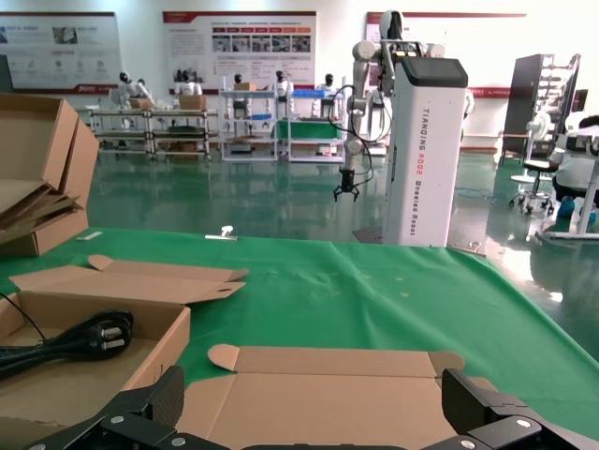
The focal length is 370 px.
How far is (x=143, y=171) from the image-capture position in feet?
16.36

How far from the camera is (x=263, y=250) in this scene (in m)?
0.77

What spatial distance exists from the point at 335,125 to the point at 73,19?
447.2cm

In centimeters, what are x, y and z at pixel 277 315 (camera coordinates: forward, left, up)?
(54.9, 3.6, -13.3)

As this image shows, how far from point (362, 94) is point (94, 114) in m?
5.15

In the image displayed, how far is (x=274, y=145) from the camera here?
17.320 ft

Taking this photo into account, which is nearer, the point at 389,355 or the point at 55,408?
the point at 55,408

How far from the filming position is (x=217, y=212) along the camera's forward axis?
3405 millimetres

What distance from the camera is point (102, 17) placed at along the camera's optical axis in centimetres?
560.6

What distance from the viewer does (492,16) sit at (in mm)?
5334

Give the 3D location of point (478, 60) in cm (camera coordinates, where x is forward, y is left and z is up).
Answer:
(547.2, -267.3, 250.0)

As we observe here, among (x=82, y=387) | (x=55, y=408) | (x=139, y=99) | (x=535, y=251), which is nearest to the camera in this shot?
(x=55, y=408)

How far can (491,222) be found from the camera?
3215 mm

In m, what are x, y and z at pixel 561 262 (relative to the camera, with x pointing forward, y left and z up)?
(2.482, -1.778, -0.249)

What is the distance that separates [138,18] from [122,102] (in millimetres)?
1336

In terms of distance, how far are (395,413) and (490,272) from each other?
16.75 inches

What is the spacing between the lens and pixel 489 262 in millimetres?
731

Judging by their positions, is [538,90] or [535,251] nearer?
[535,251]

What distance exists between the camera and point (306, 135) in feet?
17.02

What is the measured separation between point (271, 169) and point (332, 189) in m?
1.31

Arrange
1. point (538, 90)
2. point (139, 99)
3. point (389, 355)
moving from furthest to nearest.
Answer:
point (139, 99), point (538, 90), point (389, 355)

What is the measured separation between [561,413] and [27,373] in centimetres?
59.0

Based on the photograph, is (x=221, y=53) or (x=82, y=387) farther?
(x=221, y=53)
